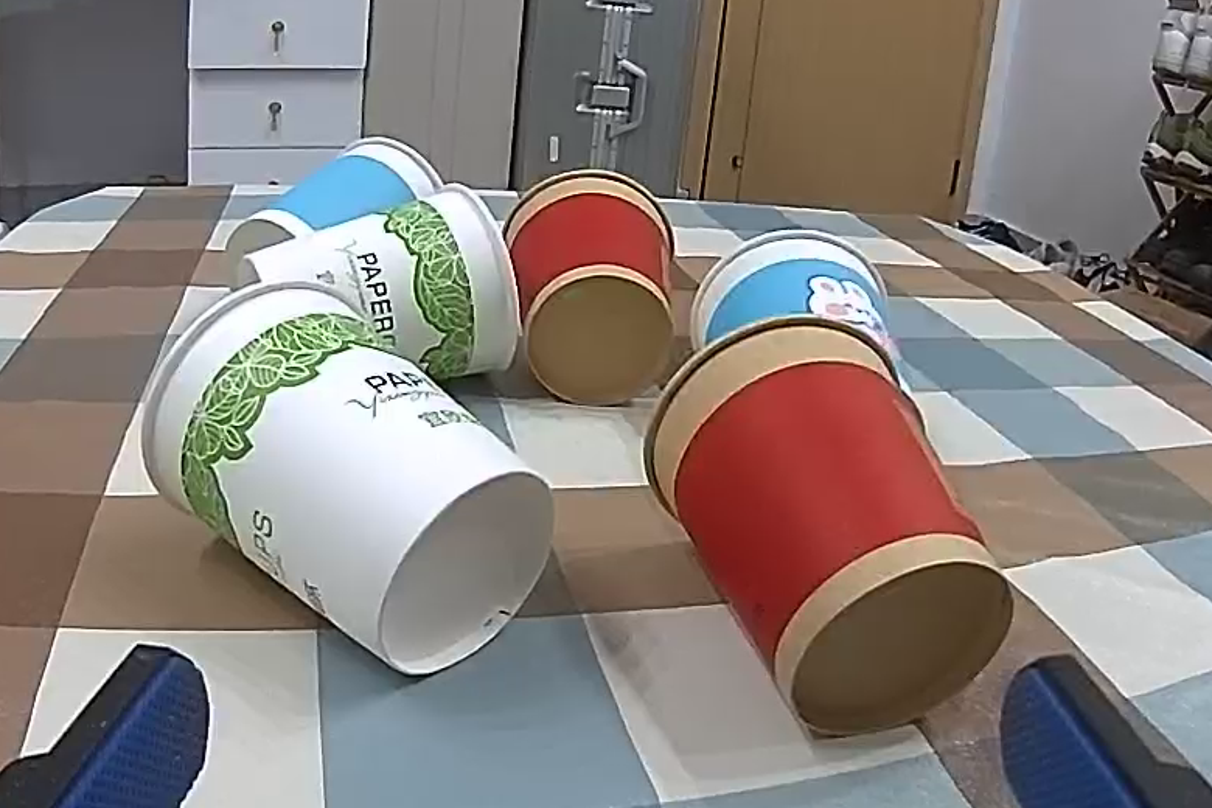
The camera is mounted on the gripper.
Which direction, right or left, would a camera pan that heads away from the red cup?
left

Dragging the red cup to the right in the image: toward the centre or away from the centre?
away from the centre

